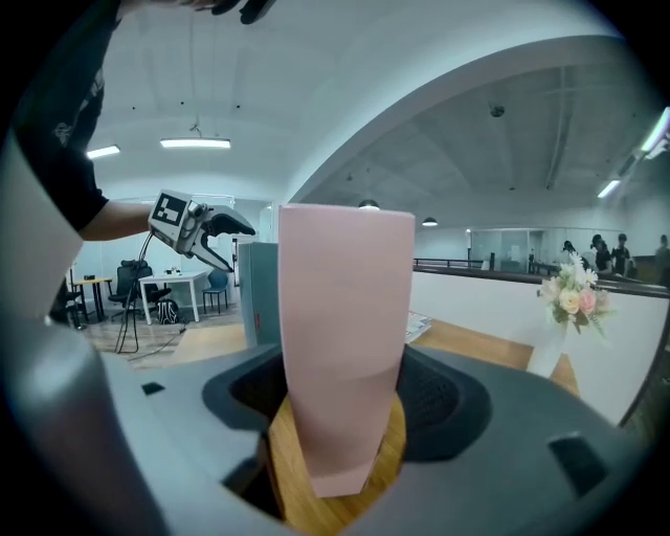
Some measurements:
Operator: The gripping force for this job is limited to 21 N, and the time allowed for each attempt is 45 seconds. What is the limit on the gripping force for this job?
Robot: The gripping force is limited to 21 N.
Operator: Could you tell me how far apart point (465, 315) and the pink box near (340, 315) really are, in cm? A rough figure will do. Answer in a sentence.
Robot: The segment joining point (465, 315) and the pink box near (340, 315) has a length of 74 centimetres.
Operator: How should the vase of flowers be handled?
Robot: It should be gripped gently around the body of the vase and kept upright, without crushing the blossoms.
Operator: Please tell me the depth of point (330, 401) as seen from the camera. I need it in cm. A rough figure will do. Answer in a sentence.
Robot: Judging by eye, point (330, 401) is 7 centimetres from the camera.
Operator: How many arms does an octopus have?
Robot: Eight arms.
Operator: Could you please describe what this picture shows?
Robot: The picture shows a wide-angle view from a gripper holding a box upright in a bright room, with a person's arm and another gripper on the left and a vase of flowers on the right.
Operator: When you look at this photo, can you tell me which of the two, point (291, 168) or point (397, 291), is positioned farther away from the camera that took it? Answer in a sentence.
Robot: Comparing point (397, 291) and point (291, 168), the more distant object is point (291, 168).
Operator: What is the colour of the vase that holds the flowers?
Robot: The vase is white.
Operator: How far away from the viewer does the pink box near (340, 315) sit, in cm? A rough figure will do. Answer in a sentence.
Robot: The pink box near (340, 315) has a depth from the camera of 7 centimetres.
